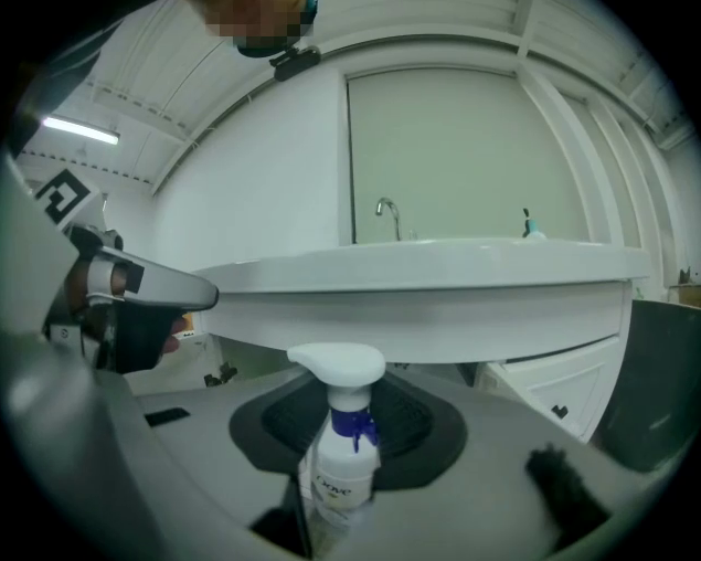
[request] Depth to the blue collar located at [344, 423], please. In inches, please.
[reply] 3.5 inches
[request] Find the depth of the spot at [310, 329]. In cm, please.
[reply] 22.4 centimetres
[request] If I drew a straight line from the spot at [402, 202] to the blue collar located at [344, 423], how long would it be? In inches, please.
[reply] 35.2 inches
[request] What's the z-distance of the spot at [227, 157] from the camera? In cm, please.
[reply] 102.0 centimetres
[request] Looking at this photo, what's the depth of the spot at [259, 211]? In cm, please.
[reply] 84.9 centimetres
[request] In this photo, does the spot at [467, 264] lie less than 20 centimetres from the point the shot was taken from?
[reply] yes
